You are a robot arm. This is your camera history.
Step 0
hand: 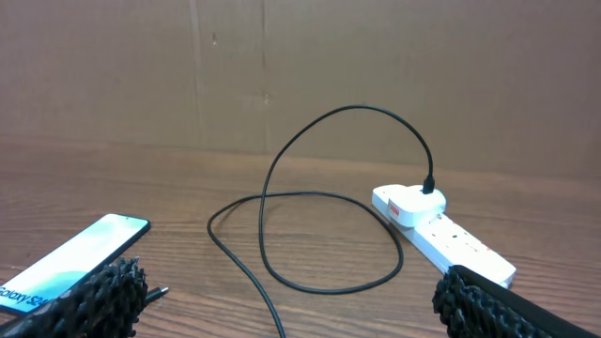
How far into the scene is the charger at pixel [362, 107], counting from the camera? 41 centimeters.
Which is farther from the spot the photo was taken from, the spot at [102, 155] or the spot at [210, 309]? The spot at [102, 155].
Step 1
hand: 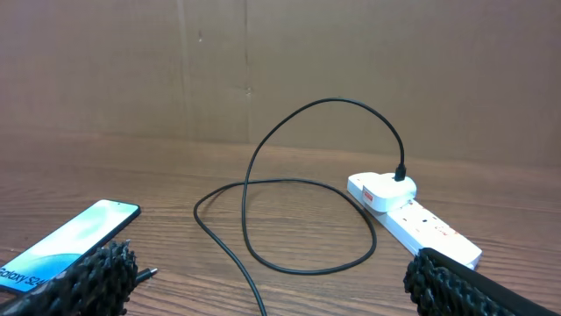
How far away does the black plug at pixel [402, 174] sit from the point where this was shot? 39 centimeters.
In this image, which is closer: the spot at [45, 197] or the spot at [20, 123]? The spot at [45, 197].
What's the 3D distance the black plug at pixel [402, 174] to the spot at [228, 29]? 42 centimeters.
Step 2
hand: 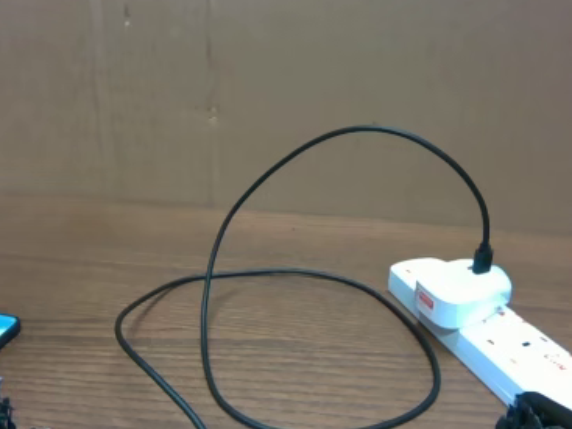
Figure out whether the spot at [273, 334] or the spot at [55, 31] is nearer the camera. The spot at [273, 334].
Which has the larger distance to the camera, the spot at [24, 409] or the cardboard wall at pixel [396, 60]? The cardboard wall at pixel [396, 60].
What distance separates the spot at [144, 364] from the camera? 35 centimeters.
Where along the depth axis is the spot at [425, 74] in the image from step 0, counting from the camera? 54 centimeters.
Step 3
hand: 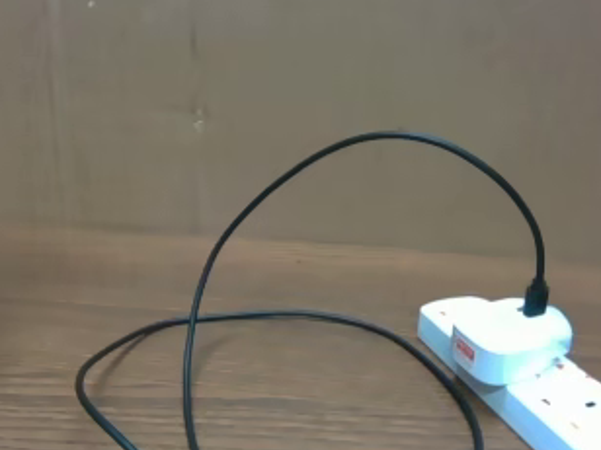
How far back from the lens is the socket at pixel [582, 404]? 37 centimeters.
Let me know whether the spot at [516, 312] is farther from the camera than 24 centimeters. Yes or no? Yes.
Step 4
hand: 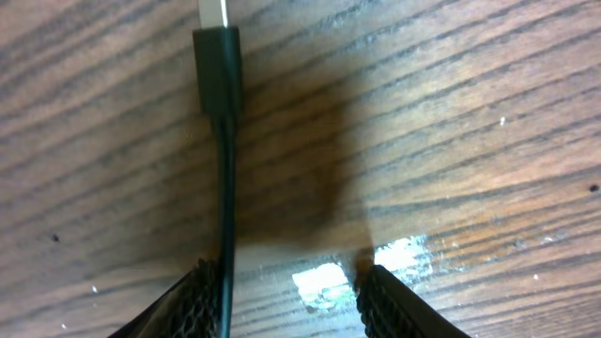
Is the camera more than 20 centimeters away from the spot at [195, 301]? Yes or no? No.
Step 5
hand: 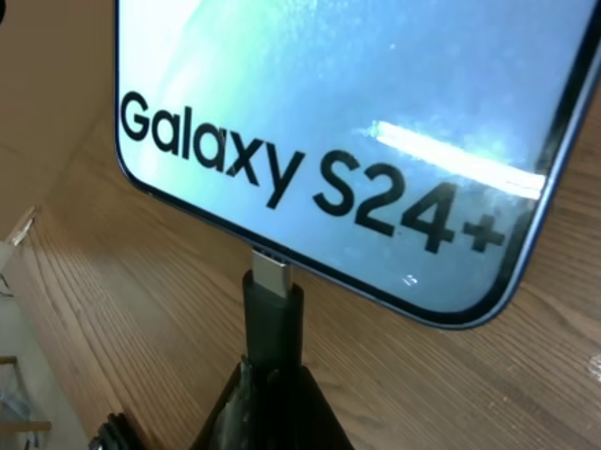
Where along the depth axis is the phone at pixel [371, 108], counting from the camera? 6 centimeters.
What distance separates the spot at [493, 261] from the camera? 5 centimeters.
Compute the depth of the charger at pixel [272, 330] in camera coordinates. 9 centimeters.
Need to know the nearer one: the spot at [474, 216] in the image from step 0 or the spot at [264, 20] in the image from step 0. The spot at [474, 216] in the image from step 0.
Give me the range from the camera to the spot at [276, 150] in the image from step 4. 9 centimeters.
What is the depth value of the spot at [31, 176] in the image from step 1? 51 centimeters.
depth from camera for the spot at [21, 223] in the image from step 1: 39 centimeters.
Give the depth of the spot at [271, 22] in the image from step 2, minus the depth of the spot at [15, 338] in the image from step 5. -153 centimeters.
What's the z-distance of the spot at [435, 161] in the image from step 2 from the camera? 60 centimeters.
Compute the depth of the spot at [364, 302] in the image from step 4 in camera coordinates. 10 centimeters.
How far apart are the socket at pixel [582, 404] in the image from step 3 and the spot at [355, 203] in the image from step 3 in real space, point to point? 30 centimeters.
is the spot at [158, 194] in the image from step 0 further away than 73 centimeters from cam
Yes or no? No.
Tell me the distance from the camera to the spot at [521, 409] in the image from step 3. 37 centimeters.
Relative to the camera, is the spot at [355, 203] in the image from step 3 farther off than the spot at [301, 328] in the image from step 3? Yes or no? Yes.
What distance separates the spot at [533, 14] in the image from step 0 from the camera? 48 centimeters.
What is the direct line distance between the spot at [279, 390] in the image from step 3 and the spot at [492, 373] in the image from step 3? 13 centimeters.
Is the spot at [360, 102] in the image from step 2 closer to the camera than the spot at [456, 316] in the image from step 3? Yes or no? No.
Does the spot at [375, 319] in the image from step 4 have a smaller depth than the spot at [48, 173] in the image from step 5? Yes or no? Yes.
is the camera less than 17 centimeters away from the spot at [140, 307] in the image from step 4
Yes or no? Yes.
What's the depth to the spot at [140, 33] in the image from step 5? 8 centimeters.
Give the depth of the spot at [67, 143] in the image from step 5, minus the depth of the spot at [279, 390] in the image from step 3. 32 centimeters.
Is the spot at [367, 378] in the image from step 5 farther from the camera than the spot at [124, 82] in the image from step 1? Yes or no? No.
